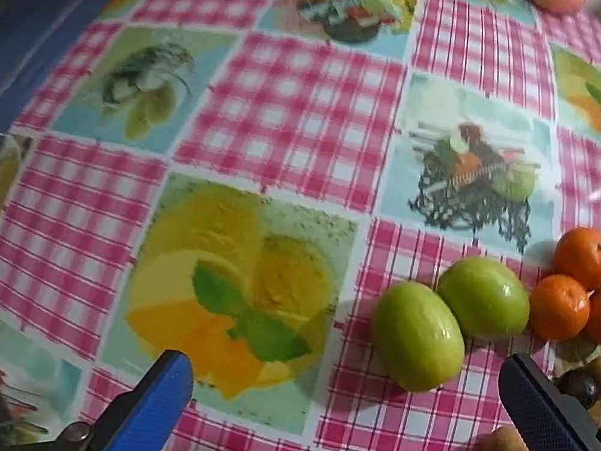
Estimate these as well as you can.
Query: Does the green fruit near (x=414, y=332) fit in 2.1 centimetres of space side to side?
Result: No.
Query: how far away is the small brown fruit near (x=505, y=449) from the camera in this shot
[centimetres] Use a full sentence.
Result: The small brown fruit near (x=505, y=449) sits 14.9 centimetres from the camera.
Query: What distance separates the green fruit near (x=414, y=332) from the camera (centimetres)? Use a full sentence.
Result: The green fruit near (x=414, y=332) sits 15.1 centimetres from the camera.
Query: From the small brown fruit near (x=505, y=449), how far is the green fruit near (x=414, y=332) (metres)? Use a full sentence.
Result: Taking depth into account, the small brown fruit near (x=505, y=449) and the green fruit near (x=414, y=332) are 0.080 metres apart.
